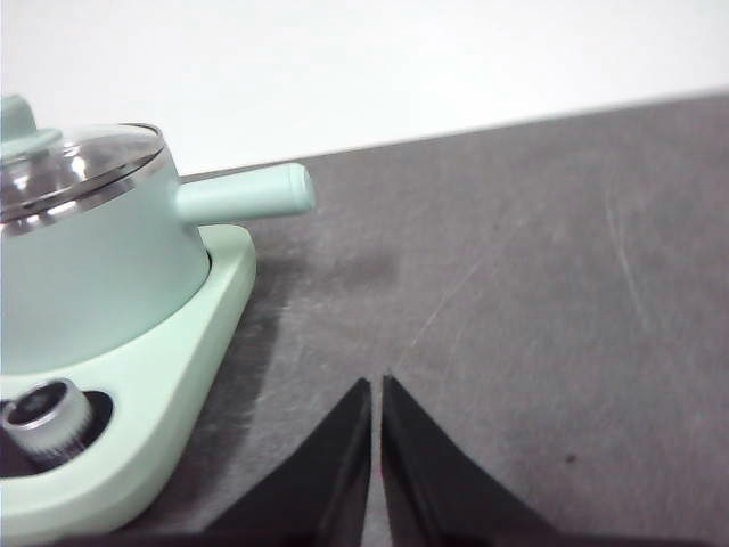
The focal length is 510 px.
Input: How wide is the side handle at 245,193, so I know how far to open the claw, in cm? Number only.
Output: 3
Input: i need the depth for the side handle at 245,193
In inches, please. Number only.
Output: 12
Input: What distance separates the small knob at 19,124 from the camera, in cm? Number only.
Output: 29
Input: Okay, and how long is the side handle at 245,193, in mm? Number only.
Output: 83
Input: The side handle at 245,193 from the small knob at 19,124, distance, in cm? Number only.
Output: 13
